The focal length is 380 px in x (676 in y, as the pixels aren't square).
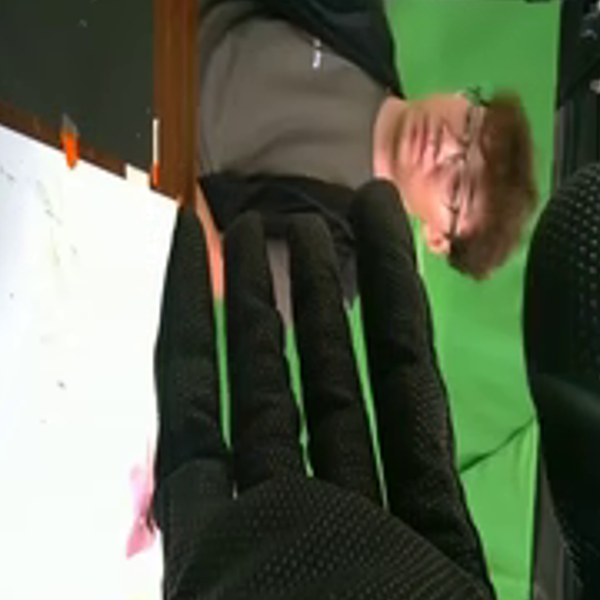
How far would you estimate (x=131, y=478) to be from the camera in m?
0.329

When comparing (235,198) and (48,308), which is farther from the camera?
(235,198)

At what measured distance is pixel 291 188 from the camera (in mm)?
830

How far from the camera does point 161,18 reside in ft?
1.287

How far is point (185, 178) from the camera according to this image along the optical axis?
1.488 feet

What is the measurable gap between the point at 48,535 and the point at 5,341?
0.247 feet

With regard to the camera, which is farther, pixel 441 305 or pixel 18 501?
pixel 441 305

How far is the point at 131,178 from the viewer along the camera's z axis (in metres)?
0.331

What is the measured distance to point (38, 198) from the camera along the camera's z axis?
224 millimetres

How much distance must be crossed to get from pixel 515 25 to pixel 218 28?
1.210 metres

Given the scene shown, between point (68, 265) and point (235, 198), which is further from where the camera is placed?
point (235, 198)

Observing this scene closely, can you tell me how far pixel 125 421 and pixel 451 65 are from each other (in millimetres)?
1425

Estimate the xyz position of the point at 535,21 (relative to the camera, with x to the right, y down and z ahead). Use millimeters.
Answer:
(909, -606, 1437)

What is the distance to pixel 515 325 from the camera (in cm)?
138.5

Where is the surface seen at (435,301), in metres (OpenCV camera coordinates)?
(0.508, 0.004, 1.403)

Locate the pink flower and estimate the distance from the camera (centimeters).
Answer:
(141, 508), 34.8 centimeters

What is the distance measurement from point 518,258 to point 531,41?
18.93 inches

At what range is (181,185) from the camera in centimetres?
44.5
